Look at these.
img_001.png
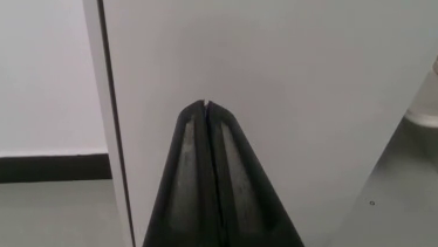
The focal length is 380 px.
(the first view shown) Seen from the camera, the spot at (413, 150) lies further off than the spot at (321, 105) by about 35.6 centimeters.
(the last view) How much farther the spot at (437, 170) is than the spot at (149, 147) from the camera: 32.9 centimeters.
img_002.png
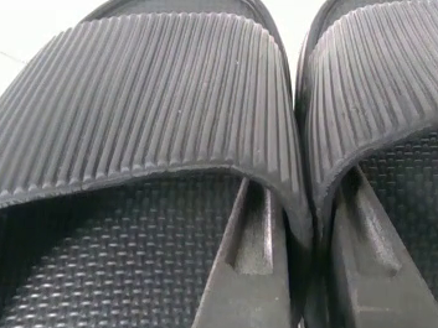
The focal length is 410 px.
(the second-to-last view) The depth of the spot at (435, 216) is 56.3 centimeters.
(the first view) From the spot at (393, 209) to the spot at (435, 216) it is 5.5 centimeters.
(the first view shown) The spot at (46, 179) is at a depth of 67.6 centimeters.
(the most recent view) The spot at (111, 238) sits 17.1 centimeters from the camera.
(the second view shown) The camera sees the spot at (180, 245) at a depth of 16.4 centimeters.
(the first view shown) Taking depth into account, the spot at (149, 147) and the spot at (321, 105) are 13.2 centimeters apart.
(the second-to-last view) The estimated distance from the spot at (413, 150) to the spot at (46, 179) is 63.0 centimeters.
